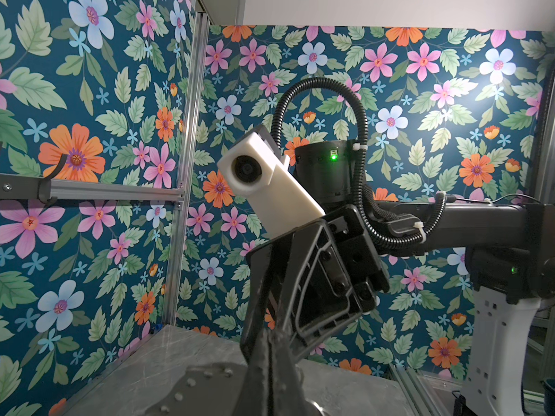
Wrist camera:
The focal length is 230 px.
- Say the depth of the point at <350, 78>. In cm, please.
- 70.9cm
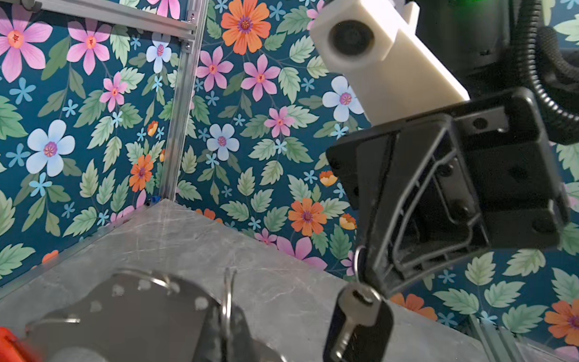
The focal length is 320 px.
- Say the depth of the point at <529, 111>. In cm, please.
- 16.9cm
